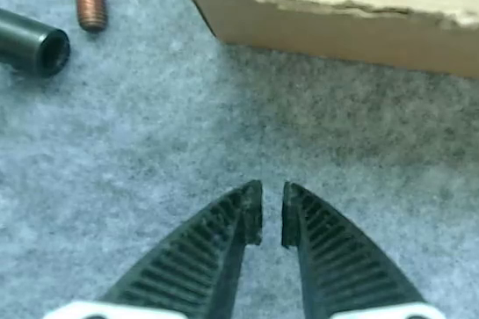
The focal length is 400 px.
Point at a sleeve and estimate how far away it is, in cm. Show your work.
Location: (30, 41)
Edge pixels: (20, 71), (38, 22)
Size in the image = sqrt((38 - 20)**2 + (71 - 22)**2) = 52 px
Real size ~ 1.8 cm
Depth = focal length * real size / size in the image = 400 * 1.8 / 52 = 13.8 cm
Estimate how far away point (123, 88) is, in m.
0.144
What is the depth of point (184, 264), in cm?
8.9
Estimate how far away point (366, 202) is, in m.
0.138
